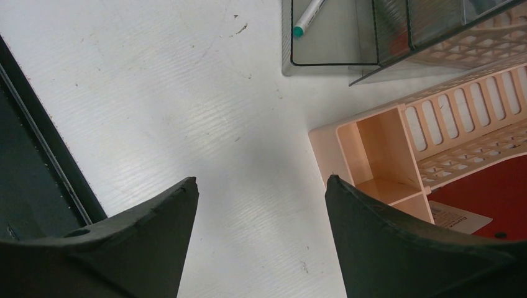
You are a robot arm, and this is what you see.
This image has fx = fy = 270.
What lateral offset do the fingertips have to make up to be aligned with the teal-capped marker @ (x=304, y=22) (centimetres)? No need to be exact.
Right 5 centimetres

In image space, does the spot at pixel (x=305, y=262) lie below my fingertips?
Yep

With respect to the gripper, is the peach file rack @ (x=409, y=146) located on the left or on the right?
Right

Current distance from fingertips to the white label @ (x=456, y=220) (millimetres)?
234 millimetres

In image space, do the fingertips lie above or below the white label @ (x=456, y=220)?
Above

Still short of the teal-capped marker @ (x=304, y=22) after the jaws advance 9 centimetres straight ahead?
Yep

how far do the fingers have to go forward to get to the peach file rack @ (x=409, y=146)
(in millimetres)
75 millimetres

